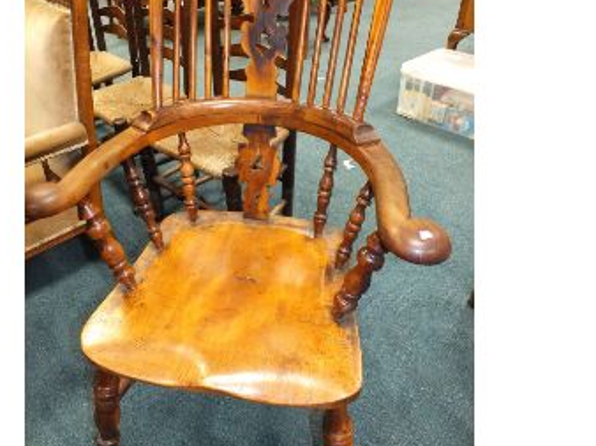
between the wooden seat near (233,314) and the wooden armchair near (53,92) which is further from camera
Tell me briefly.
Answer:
The wooden armchair, I'd say.
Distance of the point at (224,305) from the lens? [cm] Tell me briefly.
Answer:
About 93.6 centimetres from the camera.
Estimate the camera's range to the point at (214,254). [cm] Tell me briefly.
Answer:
Close to 105.3 centimetres.
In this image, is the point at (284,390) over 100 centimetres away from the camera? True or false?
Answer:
False
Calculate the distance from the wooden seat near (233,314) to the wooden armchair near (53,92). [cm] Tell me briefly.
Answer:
73.8 centimetres or so.
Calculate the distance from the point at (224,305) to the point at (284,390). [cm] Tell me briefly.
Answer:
Approximately 19.4 centimetres.
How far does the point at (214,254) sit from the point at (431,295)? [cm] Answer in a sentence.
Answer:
My estimate is 78.8 centimetres.
